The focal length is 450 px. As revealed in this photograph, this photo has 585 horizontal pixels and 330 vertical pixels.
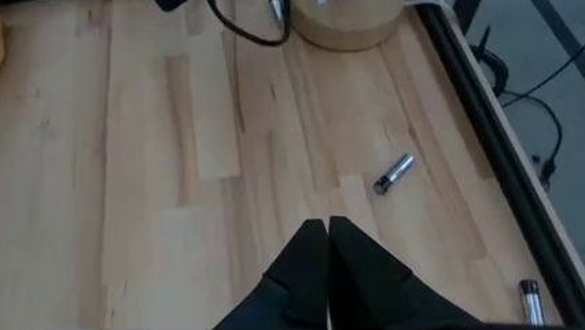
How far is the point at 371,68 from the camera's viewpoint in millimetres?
522

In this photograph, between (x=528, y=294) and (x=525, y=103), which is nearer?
(x=528, y=294)

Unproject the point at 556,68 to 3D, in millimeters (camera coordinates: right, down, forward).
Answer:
(965, -354, 1669)

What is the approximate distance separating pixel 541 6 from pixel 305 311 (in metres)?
2.146

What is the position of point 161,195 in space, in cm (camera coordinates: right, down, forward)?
(-12.8, 3.0, 43.1)

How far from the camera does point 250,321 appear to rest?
0.060 meters

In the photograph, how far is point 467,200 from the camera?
43.9 cm

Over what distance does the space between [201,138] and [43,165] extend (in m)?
0.163

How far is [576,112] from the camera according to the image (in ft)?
5.147

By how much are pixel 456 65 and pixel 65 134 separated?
0.437 meters

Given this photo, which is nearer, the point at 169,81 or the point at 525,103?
the point at 169,81

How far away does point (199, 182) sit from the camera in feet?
1.442

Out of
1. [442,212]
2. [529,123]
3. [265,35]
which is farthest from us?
[529,123]

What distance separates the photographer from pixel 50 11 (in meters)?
0.558

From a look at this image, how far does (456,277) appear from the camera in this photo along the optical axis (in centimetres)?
40.0

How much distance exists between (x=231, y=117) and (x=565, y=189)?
131.0cm

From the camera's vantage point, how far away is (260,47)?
0.535m

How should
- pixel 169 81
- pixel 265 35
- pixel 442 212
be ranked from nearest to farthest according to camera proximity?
pixel 442 212
pixel 169 81
pixel 265 35

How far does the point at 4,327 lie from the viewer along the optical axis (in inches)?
14.32

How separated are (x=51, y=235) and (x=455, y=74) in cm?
45.2

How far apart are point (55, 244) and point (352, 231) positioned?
38.9 cm

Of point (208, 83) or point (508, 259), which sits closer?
point (508, 259)

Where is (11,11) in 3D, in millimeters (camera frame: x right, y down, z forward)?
(-365, -199, 557)
